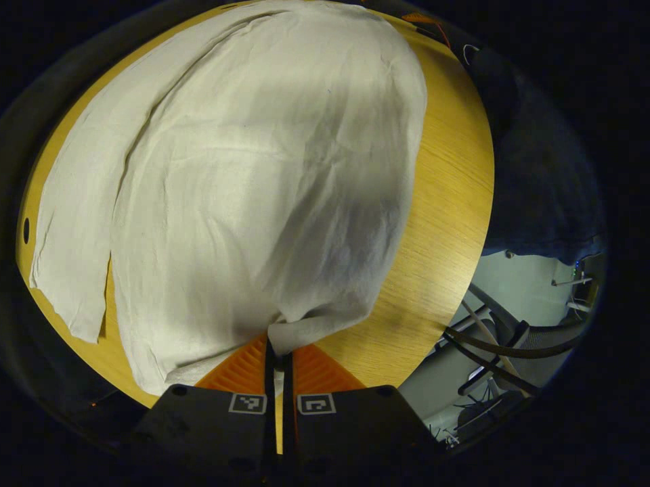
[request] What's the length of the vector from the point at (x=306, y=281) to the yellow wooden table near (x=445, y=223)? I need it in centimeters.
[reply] 11.9
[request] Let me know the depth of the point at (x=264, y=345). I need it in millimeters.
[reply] 118
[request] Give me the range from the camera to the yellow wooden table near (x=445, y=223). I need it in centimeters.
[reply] 15.4
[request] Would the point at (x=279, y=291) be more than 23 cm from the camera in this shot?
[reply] Nope.
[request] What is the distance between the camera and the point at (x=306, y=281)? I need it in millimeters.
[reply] 136
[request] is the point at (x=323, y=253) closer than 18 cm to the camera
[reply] Yep.
